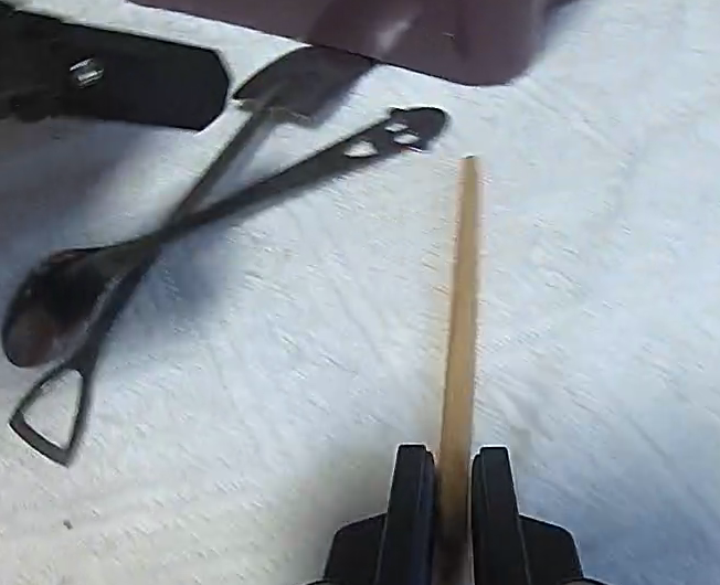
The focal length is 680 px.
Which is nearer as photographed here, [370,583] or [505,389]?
[370,583]

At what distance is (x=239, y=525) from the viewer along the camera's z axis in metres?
0.131

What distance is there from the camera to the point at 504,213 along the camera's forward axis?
6.49 inches

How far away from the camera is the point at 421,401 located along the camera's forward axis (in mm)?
141

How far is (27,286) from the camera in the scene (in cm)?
17.4

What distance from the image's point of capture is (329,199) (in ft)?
0.577

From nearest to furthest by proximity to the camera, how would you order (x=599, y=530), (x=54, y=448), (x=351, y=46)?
1. (x=599, y=530)
2. (x=54, y=448)
3. (x=351, y=46)

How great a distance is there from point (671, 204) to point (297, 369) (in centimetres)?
10.1

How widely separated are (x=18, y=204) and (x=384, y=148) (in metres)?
0.115

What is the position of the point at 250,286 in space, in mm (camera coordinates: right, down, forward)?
(-27, -1, 163)

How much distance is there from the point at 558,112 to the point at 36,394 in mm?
159

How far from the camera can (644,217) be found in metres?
0.158

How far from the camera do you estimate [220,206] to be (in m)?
0.179

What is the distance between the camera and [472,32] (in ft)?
0.588

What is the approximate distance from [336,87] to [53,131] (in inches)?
3.88

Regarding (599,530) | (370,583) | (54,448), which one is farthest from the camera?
(54,448)

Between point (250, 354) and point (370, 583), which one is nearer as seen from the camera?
point (370, 583)

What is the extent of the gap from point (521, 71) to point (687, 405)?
11.3 centimetres

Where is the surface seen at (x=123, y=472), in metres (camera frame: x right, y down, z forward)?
(-0.053, 0.039, 0.141)

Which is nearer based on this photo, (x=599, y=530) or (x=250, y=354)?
(x=599, y=530)

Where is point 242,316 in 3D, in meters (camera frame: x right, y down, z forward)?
(-0.028, 0.006, 0.159)

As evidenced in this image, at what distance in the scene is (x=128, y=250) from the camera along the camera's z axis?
6.92 inches
